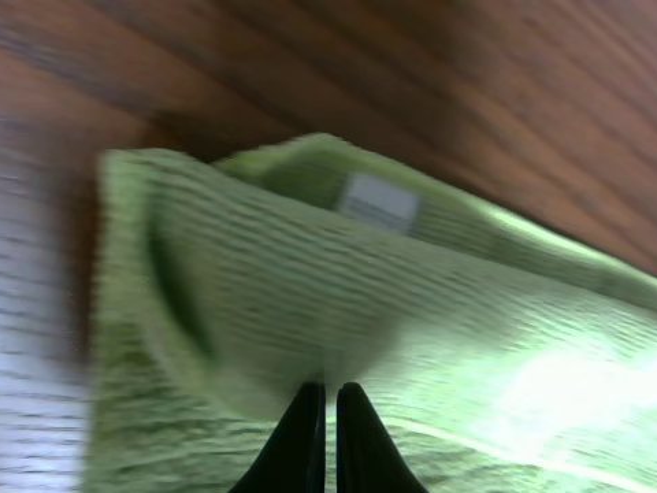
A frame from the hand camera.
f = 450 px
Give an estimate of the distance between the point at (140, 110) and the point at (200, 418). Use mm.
69 mm

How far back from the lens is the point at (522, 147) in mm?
139 mm

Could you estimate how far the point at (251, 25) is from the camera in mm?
97 mm

